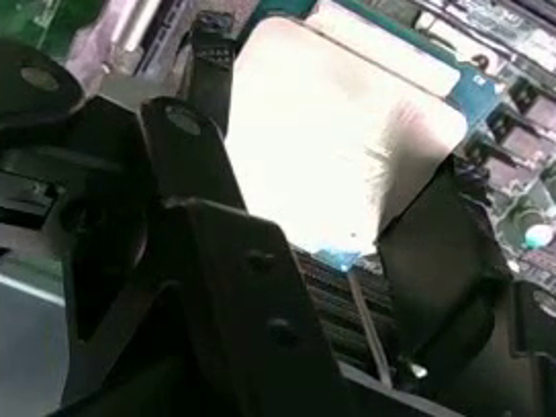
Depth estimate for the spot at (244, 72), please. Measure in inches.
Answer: about 5.4 inches
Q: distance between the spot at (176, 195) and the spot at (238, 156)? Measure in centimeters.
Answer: about 5.5 centimeters
